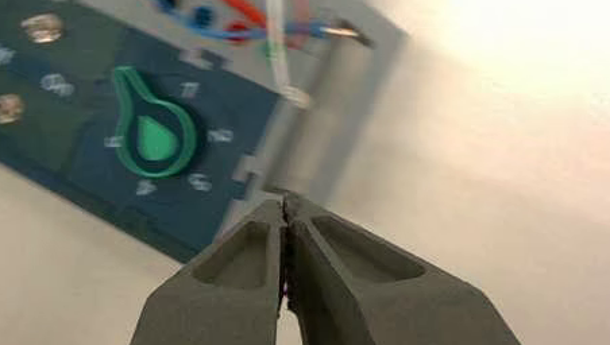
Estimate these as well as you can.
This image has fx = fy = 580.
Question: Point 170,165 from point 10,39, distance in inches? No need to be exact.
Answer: 5

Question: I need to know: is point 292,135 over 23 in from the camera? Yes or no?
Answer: no

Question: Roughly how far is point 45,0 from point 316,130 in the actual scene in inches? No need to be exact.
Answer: 7

